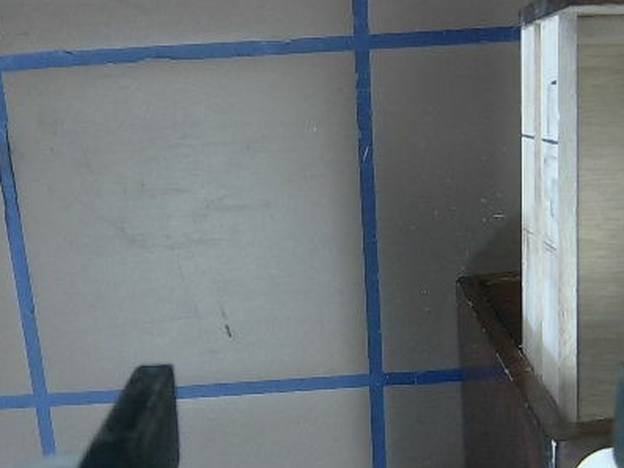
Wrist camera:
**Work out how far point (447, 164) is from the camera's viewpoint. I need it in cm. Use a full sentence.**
Seen from the camera, point (447, 164) lies at a depth of 48.3 centimeters.

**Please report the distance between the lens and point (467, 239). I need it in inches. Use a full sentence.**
The camera is separated from point (467, 239) by 19.5 inches.

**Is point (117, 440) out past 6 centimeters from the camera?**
yes

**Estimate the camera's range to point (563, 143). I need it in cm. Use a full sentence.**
Point (563, 143) appears at a camera distance of 31.5 centimeters.

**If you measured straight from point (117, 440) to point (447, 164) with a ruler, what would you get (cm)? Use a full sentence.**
Point (117, 440) and point (447, 164) are 39.3 centimeters apart.

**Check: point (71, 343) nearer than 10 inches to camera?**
no

